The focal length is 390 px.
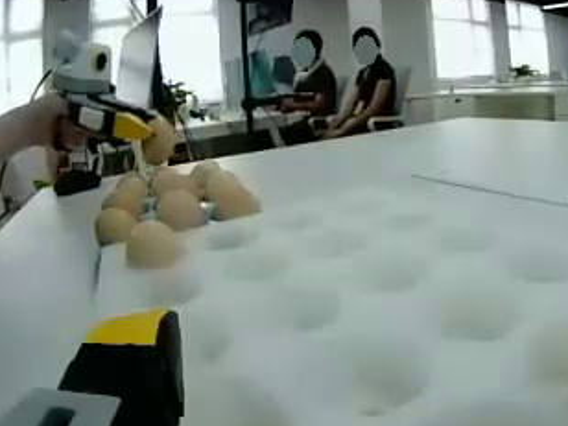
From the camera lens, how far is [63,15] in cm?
401.9

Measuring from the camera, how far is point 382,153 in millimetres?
705

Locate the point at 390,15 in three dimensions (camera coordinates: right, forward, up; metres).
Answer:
(1.156, 3.953, 2.265)

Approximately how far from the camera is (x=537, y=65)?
5004 millimetres

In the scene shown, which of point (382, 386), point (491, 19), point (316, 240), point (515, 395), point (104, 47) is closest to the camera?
point (515, 395)

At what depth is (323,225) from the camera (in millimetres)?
277

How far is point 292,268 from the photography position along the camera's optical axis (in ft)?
0.717

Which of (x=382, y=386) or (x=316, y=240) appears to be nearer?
(x=382, y=386)

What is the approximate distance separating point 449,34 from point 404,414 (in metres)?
6.154

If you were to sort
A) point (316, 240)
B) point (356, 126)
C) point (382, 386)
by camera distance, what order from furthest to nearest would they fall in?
1. point (356, 126)
2. point (316, 240)
3. point (382, 386)

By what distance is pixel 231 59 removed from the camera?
468.0 centimetres

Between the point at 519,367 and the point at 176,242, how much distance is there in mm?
205

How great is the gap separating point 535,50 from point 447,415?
22.294ft

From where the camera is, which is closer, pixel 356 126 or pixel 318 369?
pixel 318 369

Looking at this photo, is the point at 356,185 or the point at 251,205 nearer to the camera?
the point at 251,205

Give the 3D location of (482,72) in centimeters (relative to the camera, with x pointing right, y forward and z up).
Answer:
(304.2, 520.0, 214.6)

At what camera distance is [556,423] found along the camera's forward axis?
77 mm

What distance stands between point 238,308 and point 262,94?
1951mm

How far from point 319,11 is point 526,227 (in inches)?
209.35

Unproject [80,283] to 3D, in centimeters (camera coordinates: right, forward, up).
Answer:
(-17.2, 29.1, -6.4)

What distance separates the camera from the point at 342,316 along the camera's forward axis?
0.538ft

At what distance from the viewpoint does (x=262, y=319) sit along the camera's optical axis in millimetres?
171

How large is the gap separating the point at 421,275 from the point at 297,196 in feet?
1.006
